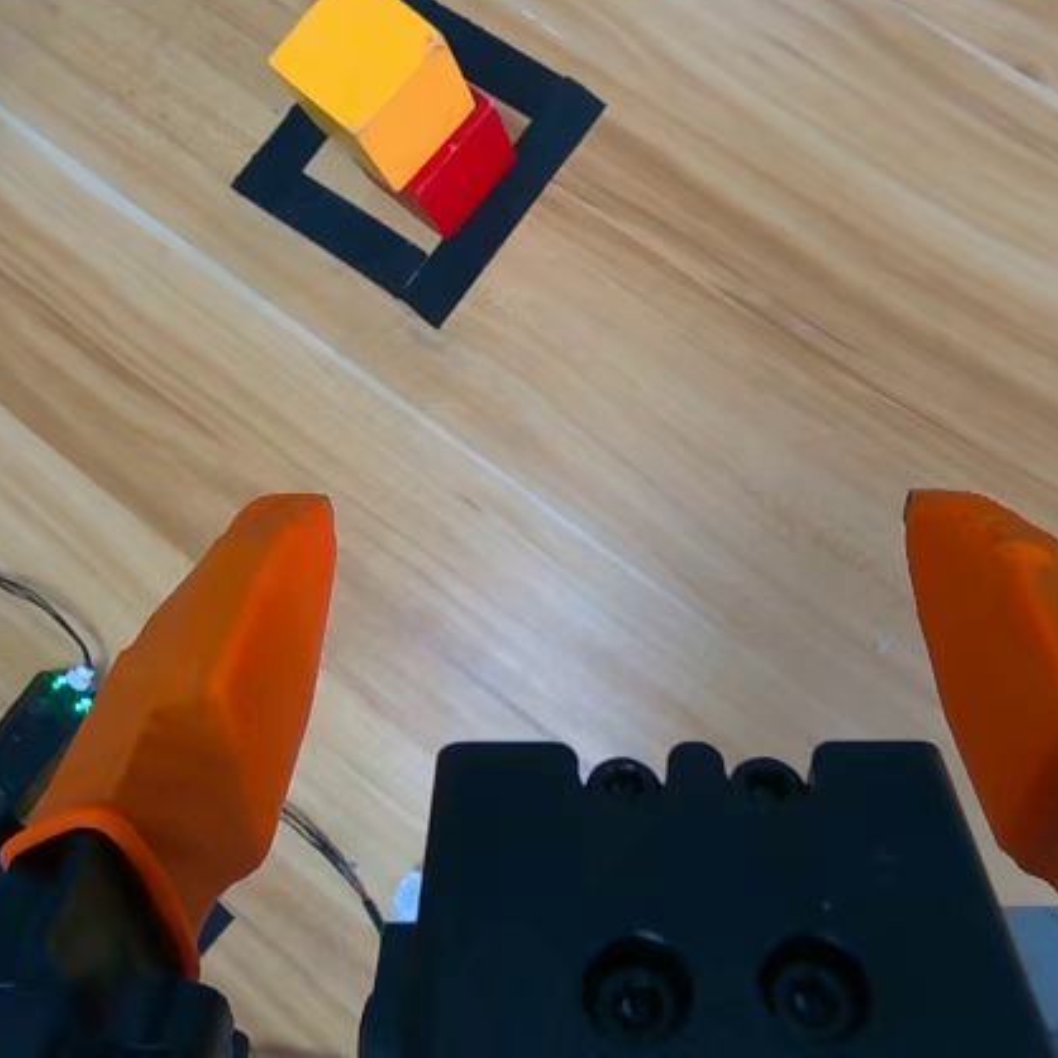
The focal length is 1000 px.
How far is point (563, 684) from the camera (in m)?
0.33
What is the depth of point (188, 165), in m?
0.38
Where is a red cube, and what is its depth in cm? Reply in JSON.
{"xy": [466, 170], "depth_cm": 33.6}
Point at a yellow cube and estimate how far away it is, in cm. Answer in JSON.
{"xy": [370, 69], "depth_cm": 28.3}
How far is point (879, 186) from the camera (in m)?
0.34
